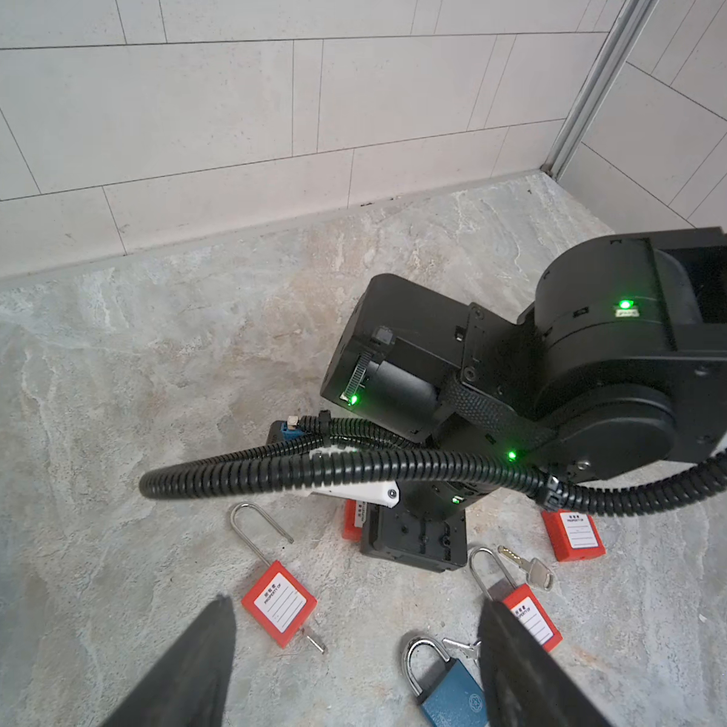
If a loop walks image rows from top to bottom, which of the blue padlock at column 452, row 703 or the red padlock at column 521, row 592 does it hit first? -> the red padlock
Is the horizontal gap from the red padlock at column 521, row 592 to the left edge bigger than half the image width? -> yes
